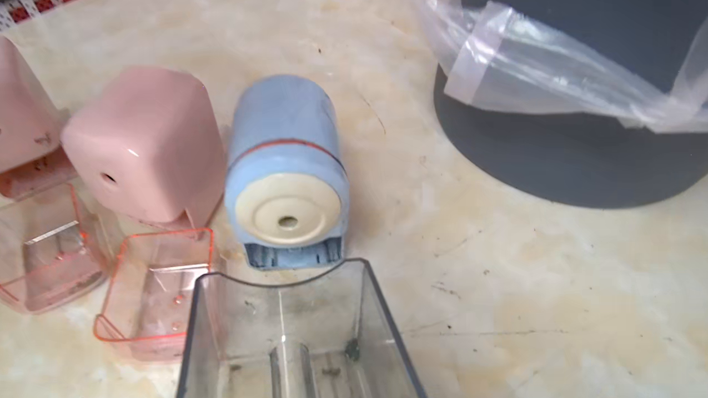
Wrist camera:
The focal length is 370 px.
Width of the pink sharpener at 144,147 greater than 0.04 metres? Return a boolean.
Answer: true
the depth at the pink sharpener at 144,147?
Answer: It's about 18.1 centimetres away.
